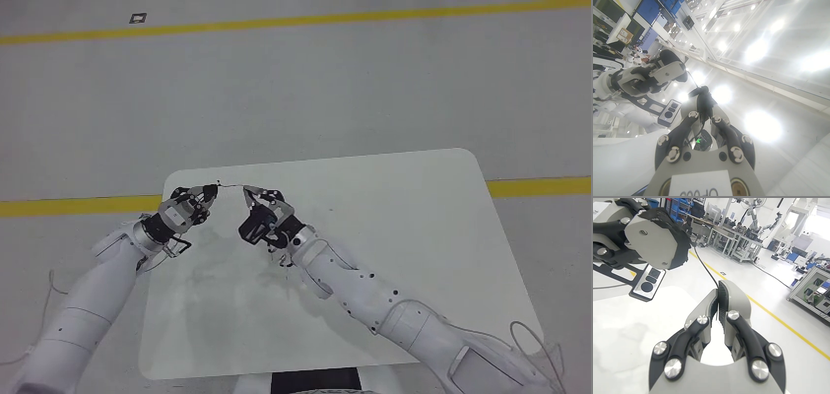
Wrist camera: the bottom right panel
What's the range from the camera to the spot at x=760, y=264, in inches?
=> 180 in
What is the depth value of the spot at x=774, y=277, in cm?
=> 395 cm
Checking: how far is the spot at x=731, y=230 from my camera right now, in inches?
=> 144 in
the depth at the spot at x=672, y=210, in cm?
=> 440 cm
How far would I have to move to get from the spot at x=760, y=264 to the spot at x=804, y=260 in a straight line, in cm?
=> 232 cm
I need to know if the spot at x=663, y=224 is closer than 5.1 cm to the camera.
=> No
